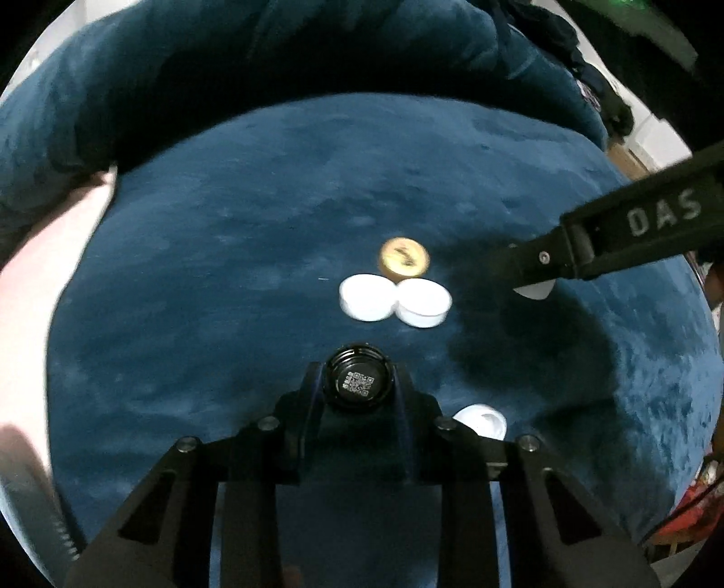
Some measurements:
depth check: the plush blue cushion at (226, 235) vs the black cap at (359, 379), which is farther the plush blue cushion
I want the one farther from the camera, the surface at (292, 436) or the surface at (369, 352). the surface at (369, 352)
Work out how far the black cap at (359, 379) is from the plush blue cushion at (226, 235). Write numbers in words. fifteen centimetres
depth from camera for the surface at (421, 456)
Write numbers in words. seven centimetres
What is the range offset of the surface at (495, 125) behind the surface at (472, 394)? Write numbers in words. twenty-two centimetres
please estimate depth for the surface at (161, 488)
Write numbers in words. five centimetres
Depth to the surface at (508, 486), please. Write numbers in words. six centimetres
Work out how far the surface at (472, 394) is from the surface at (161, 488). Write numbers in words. fifteen centimetres
